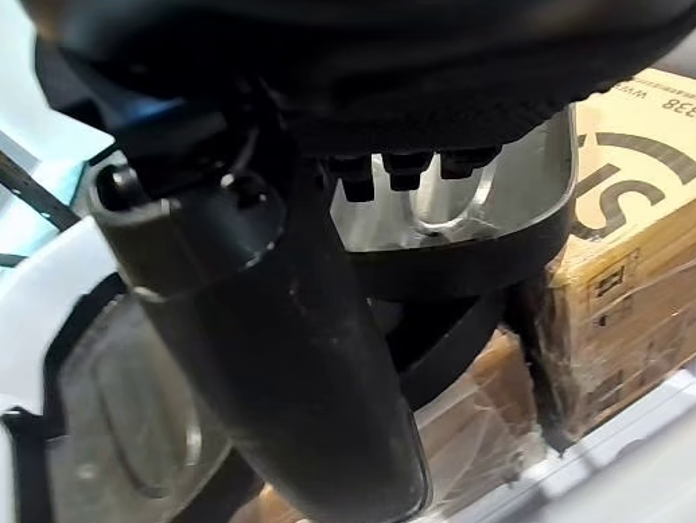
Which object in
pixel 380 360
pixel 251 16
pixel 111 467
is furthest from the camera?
pixel 111 467

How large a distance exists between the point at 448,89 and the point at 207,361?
5.0 cm

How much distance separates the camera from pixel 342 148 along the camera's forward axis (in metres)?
0.06

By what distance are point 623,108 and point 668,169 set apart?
55 millimetres

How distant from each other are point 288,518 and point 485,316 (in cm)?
13.6

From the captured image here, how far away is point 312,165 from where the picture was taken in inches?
2.55

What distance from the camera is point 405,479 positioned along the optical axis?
0.08 metres

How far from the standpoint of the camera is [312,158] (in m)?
0.07

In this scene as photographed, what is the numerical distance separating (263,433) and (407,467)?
0.100ft

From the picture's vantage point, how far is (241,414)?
0.211 ft

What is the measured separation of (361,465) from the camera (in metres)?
0.07

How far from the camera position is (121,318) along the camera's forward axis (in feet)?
1.11

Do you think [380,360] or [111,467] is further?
[111,467]

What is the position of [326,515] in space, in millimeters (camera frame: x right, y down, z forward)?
(-4, 50, 77)

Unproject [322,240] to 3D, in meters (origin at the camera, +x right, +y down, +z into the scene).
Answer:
(-0.004, -0.003, 0.062)

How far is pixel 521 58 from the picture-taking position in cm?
5.0

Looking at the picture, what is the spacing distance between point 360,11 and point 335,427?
5.8 cm

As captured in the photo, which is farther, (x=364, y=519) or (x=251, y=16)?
(x=364, y=519)

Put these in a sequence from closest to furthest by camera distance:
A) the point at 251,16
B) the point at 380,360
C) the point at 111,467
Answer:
the point at 251,16 < the point at 380,360 < the point at 111,467

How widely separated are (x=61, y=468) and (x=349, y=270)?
289mm

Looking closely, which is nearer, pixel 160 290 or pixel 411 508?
pixel 160 290

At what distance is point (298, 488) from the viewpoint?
0.238 feet

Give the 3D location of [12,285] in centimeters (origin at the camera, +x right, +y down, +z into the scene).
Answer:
(-28.7, 2.1, 35.9)
